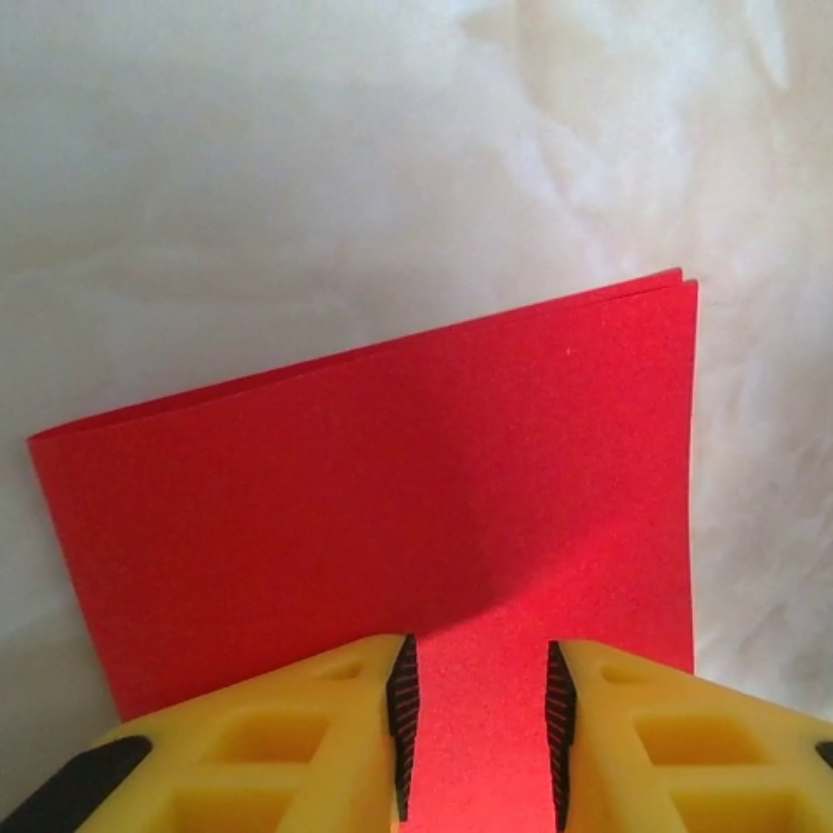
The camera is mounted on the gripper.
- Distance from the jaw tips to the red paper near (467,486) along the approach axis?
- roughly 1.3 centimetres
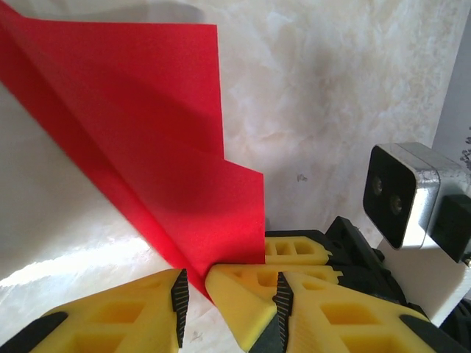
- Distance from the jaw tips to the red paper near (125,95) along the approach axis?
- roughly 3.7 centimetres
